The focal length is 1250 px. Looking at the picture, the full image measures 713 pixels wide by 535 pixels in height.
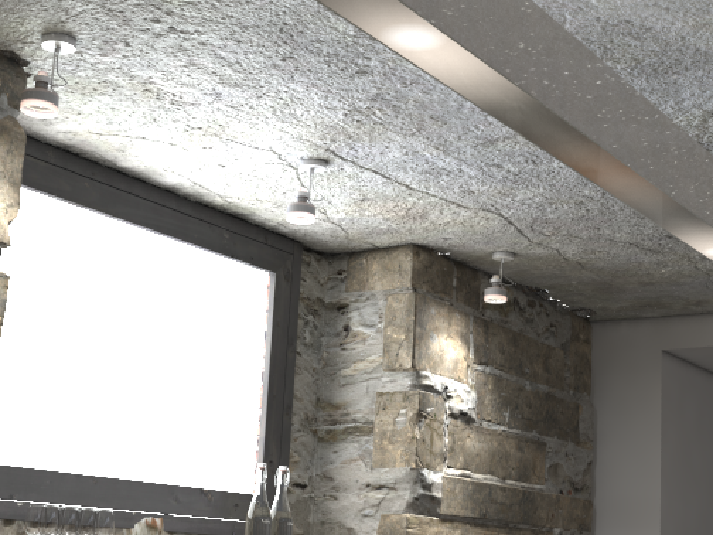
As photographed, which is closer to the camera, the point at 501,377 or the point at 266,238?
the point at 266,238

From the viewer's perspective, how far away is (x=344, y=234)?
13.2ft

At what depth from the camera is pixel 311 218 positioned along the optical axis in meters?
3.27

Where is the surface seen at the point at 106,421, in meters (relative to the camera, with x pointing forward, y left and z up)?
(3.42, 0.68, -0.42)

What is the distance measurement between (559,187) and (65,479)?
1.52 meters

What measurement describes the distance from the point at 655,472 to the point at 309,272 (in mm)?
1683

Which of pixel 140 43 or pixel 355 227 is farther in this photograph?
pixel 355 227

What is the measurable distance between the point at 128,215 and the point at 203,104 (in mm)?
658

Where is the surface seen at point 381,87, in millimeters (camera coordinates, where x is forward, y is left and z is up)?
(2803, -56, 399)

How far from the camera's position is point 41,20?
2566 mm

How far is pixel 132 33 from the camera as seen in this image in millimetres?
2602

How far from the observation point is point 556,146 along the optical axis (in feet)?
5.12

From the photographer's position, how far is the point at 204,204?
3790mm

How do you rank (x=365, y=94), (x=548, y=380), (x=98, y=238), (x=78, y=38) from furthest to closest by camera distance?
1. (x=548, y=380)
2. (x=98, y=238)
3. (x=365, y=94)
4. (x=78, y=38)

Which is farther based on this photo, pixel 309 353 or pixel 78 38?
pixel 309 353

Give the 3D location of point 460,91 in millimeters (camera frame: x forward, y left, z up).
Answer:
(1403, -116, 196)

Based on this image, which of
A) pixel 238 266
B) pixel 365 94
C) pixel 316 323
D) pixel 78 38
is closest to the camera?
pixel 78 38

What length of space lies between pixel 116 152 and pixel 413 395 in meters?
1.25

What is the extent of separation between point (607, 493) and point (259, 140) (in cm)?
248

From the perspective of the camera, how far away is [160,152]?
3.33 metres

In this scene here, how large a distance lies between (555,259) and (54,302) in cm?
171

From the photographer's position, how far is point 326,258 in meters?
4.28

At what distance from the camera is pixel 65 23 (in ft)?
8.44
